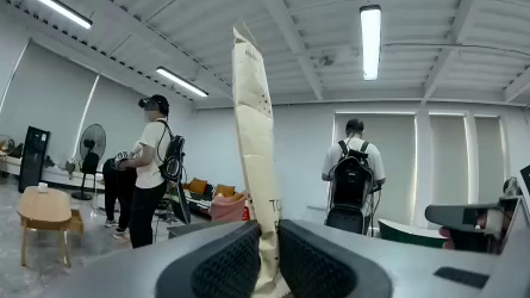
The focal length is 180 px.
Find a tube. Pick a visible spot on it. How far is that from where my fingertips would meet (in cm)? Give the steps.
Where the fingertips would meet: at (281, 218), depth ≈ 11.0 cm
Tube: at (254, 151), depth ≈ 11.7 cm
Ahead = object depth − fingertip depth = 11.7 − 11.0 = 0.7 cm
Right of the fingertips ≈ -1.7 cm
Down from the fingertips ≈ -4.2 cm
Total distance = √(ahead² + right² + down²) = √(0.7² + (-1.7)² + (-4.2)²) = 4.6 cm
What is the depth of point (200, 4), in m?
1.782
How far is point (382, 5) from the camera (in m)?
1.443
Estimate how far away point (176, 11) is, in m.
1.881
